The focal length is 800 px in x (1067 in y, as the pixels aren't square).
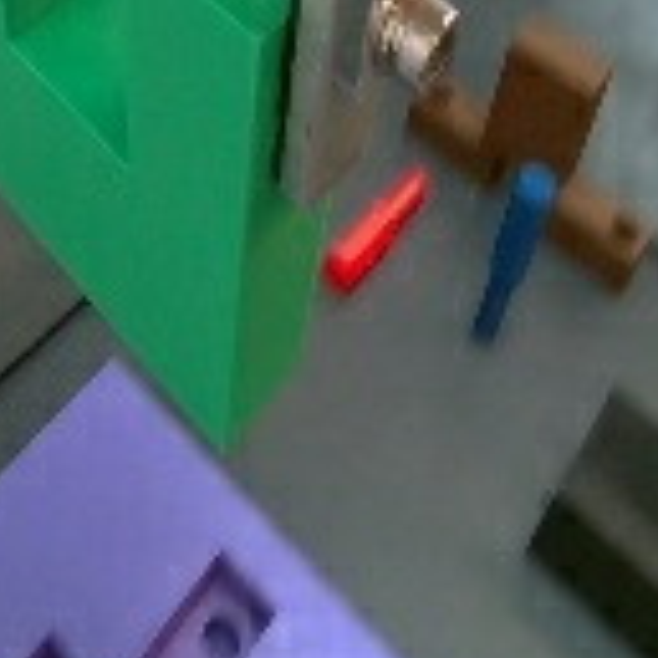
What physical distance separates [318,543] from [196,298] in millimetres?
303

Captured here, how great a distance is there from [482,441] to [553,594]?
0.250ft

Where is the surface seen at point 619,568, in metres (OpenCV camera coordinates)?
(0.142, 0.089, 0.435)

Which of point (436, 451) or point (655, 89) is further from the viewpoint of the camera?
point (655, 89)

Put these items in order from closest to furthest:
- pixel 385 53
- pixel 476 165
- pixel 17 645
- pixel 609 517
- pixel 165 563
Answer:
pixel 385 53, pixel 17 645, pixel 165 563, pixel 609 517, pixel 476 165

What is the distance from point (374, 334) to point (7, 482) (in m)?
0.250

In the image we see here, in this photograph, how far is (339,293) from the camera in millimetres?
546

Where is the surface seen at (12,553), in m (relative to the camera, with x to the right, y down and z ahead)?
(-0.146, 0.078, 0.357)

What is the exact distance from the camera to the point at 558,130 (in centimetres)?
55.8

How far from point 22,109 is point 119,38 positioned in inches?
1.05

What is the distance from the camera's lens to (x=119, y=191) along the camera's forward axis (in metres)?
0.165

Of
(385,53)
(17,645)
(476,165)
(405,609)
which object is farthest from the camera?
(476,165)

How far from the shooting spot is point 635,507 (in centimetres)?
49.3

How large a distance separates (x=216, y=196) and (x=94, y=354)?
36.8 cm

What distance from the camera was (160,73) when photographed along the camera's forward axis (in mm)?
134

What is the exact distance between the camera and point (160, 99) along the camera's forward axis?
0.453ft

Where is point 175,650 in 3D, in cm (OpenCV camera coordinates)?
(-7.1, 11.2, 37.3)

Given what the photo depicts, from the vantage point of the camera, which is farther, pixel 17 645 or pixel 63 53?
pixel 17 645

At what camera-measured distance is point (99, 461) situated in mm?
389

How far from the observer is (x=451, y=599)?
45.1 cm

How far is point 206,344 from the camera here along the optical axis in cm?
17.1

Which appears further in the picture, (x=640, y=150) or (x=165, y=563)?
(x=640, y=150)

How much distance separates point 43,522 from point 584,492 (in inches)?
12.10
